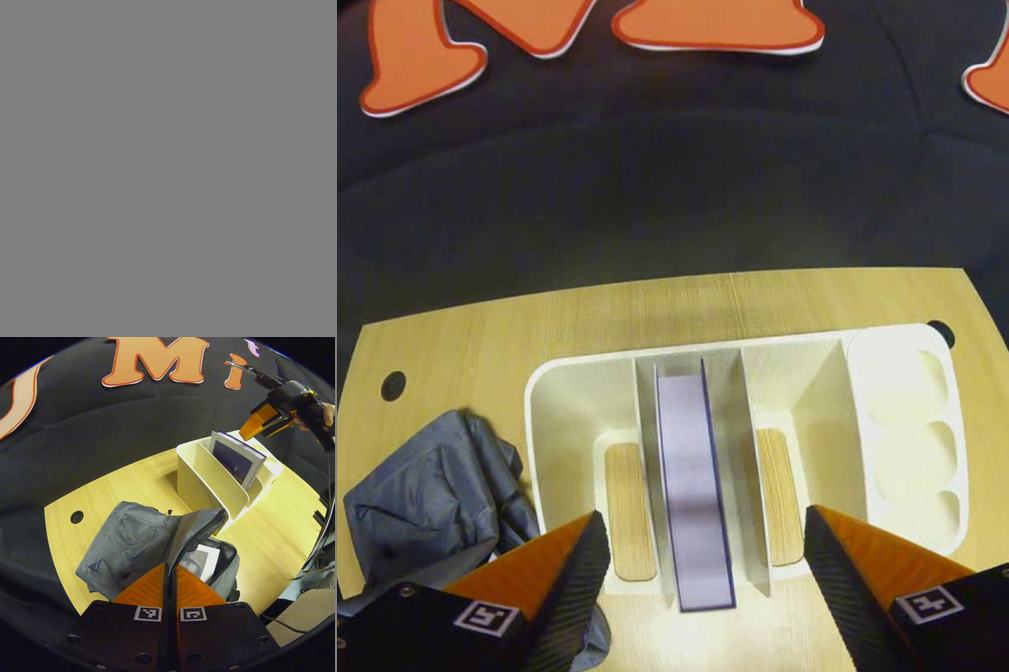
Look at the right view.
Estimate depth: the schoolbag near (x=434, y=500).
0.339m

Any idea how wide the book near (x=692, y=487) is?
0.031m

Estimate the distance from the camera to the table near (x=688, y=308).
0.525m

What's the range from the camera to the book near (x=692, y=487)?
0.192m

